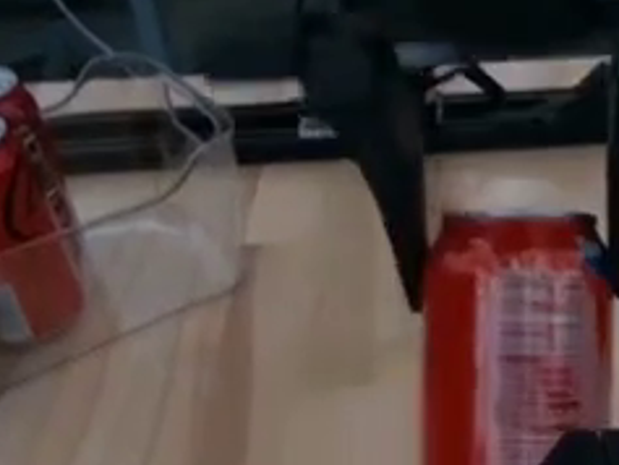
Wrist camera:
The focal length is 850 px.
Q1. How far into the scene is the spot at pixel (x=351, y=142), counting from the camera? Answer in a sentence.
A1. It's roughly 27cm from the lens.

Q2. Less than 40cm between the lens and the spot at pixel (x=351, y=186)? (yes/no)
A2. No

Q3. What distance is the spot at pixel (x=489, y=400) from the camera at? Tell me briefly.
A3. Roughly 25cm from the viewpoint.

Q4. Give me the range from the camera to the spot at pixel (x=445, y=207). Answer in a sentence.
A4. It's 63cm away.

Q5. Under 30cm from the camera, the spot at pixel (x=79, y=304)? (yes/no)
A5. No

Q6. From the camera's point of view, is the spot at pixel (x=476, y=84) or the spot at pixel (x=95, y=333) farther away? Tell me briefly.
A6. The spot at pixel (x=476, y=84).

